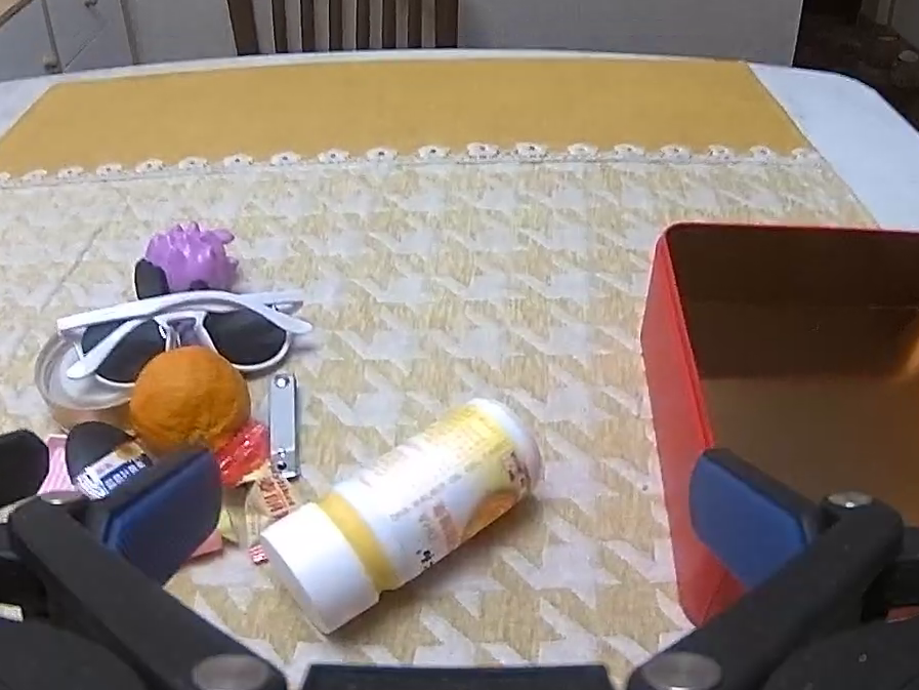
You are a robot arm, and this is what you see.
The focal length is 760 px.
Given a maximum jaw aperture of 8 centimetres, is the bottle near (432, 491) too wide to be grasped between the jaws? Return a boolean. false
From the camera's view, does the bottle sit to the right or to the left of the orange near (188, 399)? right
